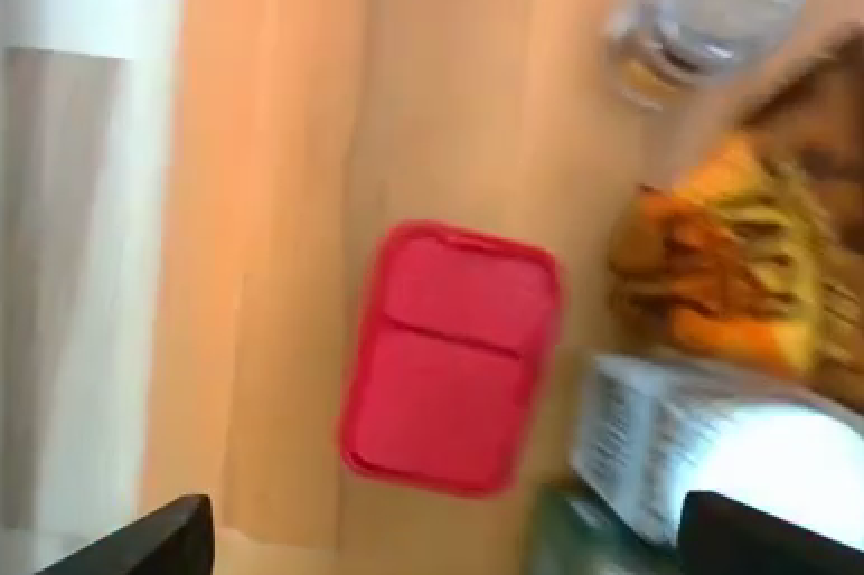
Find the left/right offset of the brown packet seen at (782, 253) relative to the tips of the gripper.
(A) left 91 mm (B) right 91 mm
B
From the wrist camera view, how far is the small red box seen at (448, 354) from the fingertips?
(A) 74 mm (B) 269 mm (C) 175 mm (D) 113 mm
A
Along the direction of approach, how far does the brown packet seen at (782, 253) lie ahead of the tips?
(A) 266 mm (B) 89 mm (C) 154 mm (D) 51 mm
B
